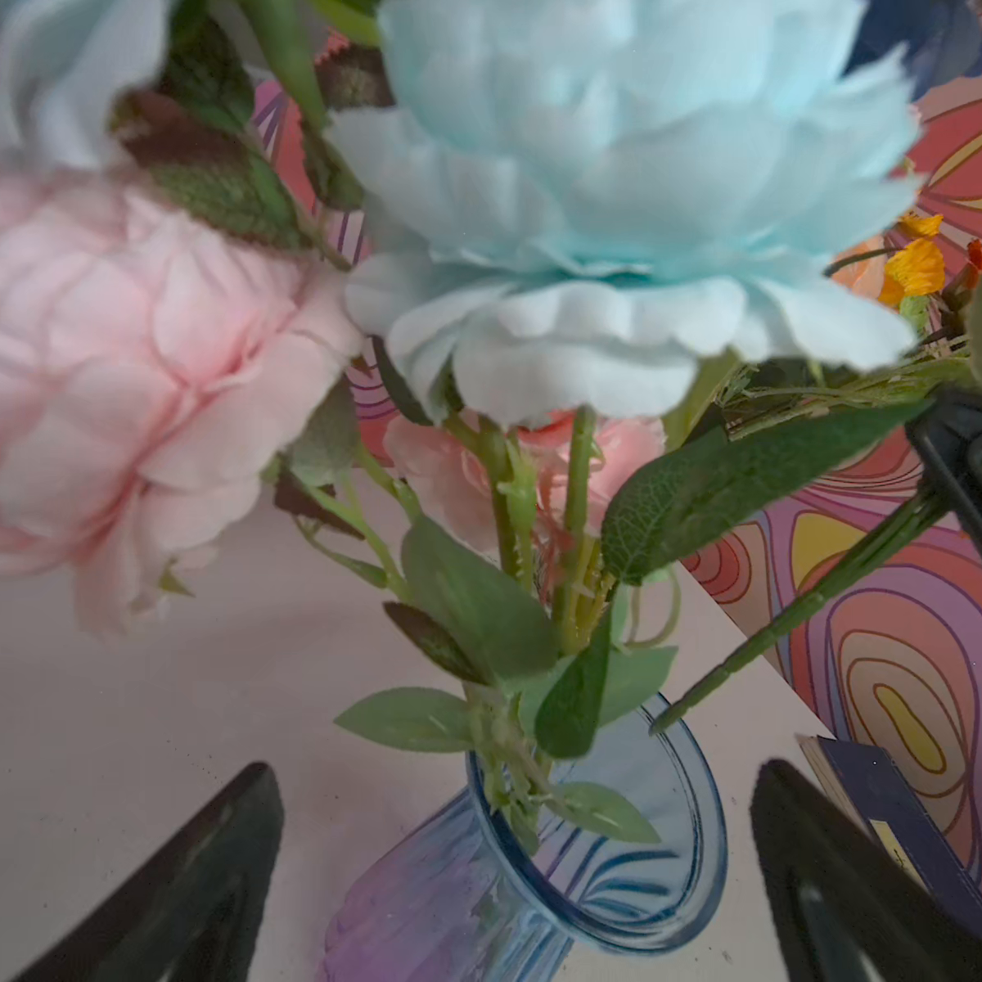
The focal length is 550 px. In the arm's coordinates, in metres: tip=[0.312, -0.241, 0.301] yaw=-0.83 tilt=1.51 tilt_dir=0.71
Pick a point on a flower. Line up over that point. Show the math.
Flower: at (105, 356)
Spot straight below the gripper: below the picture
Offset right in the picture ≈ -0.076 m
Offset up in the picture ≈ 0.012 m
Picture right, in the arm's axes = (cos(yaw), sin(yaw)) = (cos(-0.83), sin(-0.83)) = (0.675, -0.738)
Picture up, in the arm's axes = (-sin(yaw), cos(yaw)) = (0.738, 0.675)
Move = offset right * picture right + offset up * picture up = -0.076 * (0.675, -0.738) + 0.012 * (0.738, 0.675) = (-0.042, 0.064) m
New position = tip + move = (0.312, -0.241) + (-0.042, 0.064) = (0.270, -0.177) m
Distance to move = sqrt((-0.042)^2 + 0.064^2) = 0.077 m
Lined up to begin with (within 0.02 m)? 0.077 >= 0.02, so no
